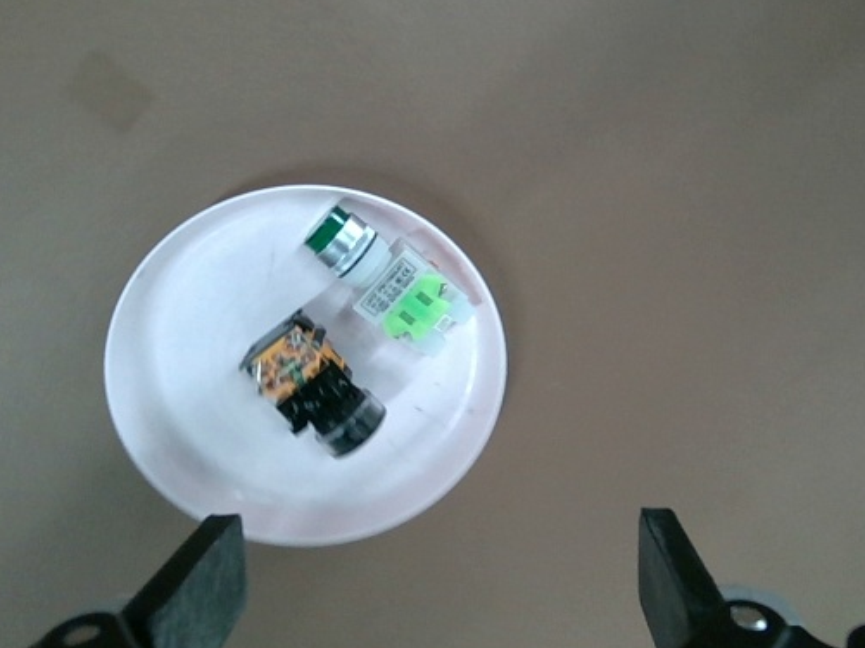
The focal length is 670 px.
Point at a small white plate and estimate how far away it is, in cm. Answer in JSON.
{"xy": [233, 270], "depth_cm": 31.4}
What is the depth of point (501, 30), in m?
0.308
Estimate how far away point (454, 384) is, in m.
0.353
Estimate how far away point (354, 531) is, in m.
0.349
